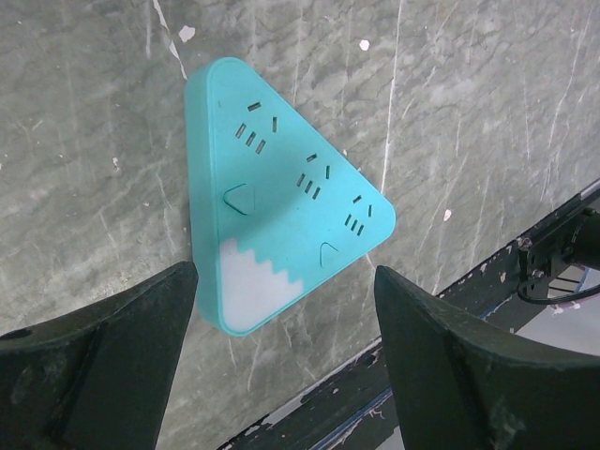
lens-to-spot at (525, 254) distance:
382 mm
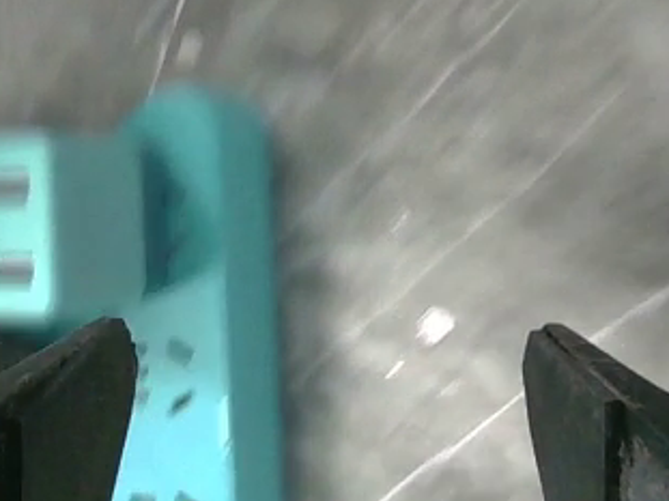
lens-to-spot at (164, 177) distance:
221 mm
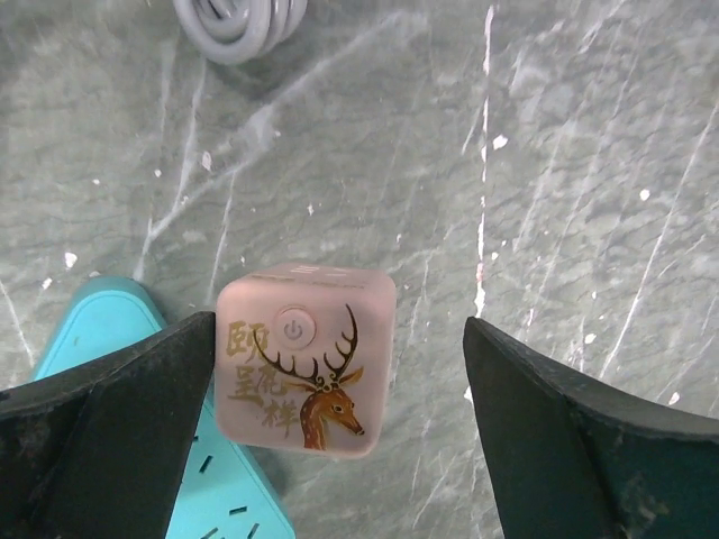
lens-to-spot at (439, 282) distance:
233 mm
